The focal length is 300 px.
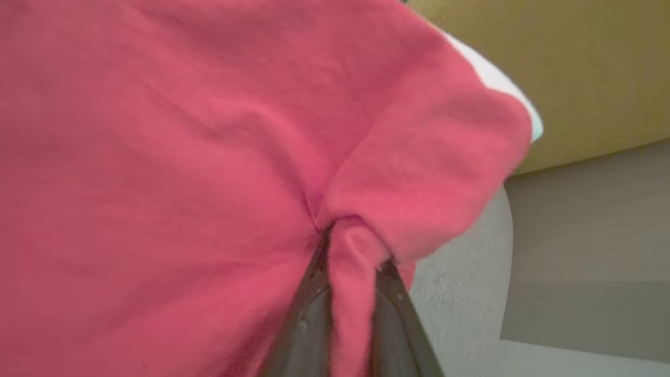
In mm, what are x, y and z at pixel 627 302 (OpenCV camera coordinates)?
(342, 132, 323)

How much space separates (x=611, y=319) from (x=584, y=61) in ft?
1.06

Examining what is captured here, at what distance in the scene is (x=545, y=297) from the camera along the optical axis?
383 millimetres

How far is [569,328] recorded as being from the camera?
1.370 feet

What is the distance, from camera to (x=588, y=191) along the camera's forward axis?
1.291 feet

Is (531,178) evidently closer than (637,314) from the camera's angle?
No

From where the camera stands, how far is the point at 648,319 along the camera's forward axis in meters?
0.33

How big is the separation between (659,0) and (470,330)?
13.60 inches

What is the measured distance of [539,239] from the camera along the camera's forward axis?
40.3cm

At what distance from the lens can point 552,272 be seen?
1.192 ft

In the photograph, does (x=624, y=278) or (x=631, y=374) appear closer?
(x=624, y=278)

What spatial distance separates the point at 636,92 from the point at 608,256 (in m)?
0.18

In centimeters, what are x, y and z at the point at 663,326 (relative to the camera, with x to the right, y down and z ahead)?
(40.2, 16.8, 32.7)

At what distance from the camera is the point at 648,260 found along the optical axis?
29.4 centimetres

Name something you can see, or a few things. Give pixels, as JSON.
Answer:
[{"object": "red garment", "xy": [168, 146]}]

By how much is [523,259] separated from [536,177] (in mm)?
144

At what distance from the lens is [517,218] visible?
0.45 metres

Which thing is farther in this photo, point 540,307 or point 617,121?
point 540,307
